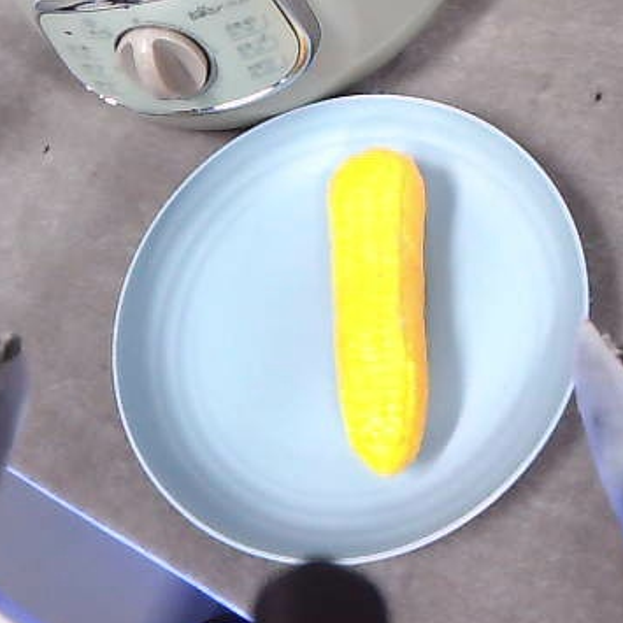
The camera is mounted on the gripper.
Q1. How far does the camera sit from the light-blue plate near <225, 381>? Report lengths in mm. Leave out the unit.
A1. 346

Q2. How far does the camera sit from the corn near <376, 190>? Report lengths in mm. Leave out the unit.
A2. 323

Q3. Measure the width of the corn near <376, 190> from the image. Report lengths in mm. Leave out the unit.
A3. 35

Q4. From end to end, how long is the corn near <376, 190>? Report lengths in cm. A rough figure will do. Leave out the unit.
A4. 13

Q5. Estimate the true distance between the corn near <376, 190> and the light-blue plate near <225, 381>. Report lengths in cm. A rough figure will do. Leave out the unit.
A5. 11

